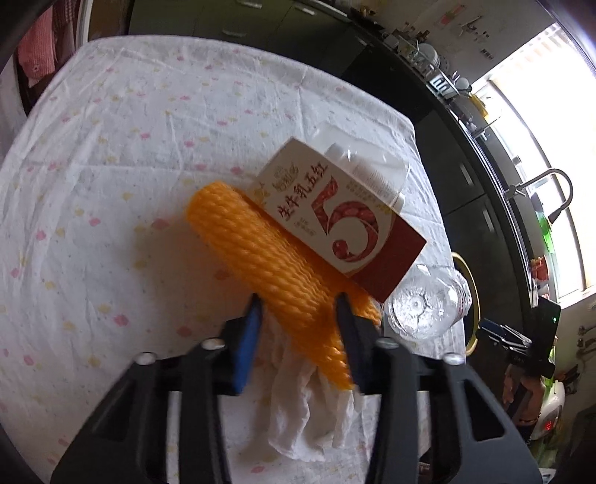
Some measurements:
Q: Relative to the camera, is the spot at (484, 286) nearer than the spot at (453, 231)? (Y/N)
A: Y
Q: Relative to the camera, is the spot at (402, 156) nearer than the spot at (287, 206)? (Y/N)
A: N
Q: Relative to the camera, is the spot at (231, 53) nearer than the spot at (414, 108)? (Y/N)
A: Y
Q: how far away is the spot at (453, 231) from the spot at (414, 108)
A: About 54.0 cm
